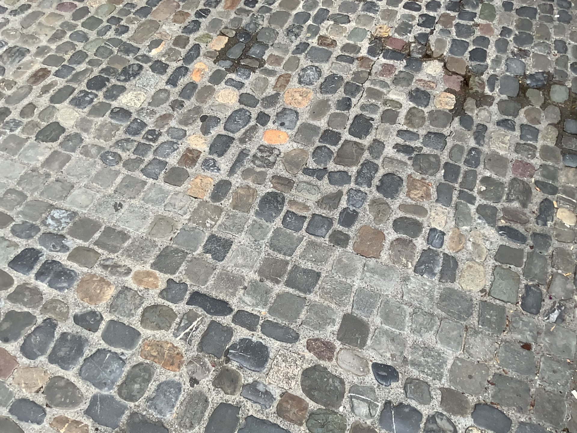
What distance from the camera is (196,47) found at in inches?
87.5

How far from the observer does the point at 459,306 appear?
151 centimetres

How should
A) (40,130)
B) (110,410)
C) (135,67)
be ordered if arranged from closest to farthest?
1. (110,410)
2. (40,130)
3. (135,67)

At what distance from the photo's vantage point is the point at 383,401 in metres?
1.34

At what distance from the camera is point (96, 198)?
1746mm

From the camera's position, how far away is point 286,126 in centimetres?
194

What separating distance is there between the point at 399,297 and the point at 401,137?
70cm

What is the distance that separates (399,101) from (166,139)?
98 cm

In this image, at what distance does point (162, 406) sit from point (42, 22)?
77.7 inches

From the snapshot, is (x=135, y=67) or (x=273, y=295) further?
(x=135, y=67)

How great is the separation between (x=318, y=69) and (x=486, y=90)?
2.42 feet

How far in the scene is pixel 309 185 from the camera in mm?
1770

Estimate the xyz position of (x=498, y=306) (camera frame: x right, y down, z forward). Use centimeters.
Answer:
(68, 28, 151)

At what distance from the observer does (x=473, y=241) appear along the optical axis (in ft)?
5.39

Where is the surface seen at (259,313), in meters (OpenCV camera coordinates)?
(-0.08, 0.30, 1.49)

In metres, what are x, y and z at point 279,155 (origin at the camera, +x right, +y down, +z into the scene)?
(-0.02, -0.24, 1.85)

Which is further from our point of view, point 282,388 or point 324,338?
point 324,338

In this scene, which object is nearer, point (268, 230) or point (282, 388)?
point (282, 388)

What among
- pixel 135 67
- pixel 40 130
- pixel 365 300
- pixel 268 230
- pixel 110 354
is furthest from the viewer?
pixel 135 67

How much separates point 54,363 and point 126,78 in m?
1.26

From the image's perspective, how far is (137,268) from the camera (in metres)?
1.57

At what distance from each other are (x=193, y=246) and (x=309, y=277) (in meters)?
0.41

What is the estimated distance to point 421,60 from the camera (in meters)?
2.18
